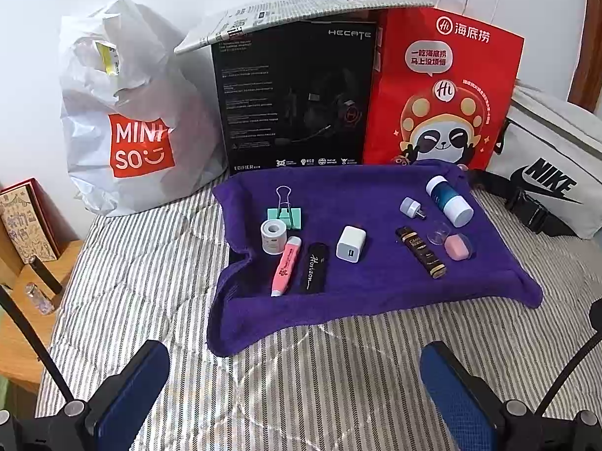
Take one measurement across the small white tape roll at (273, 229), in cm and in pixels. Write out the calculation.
Physical span ≈ 4.0 cm
Edges: (273, 219), (274, 254)
Apparent span = √((274 − 273)² + (254 − 219)²) = 35 px
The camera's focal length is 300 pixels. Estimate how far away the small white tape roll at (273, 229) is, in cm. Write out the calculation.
Distance = focal length × physical span ÷ apparent span = 300 × 4.0 ÷ 35 = 34.3 cm
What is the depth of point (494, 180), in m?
0.42
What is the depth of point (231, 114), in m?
0.38
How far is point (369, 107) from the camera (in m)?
0.38
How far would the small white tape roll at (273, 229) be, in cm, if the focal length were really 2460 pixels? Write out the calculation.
Distance = focal length × physical span ÷ apparent span = 2460 × 4.0 ÷ 35 = 281.1 cm
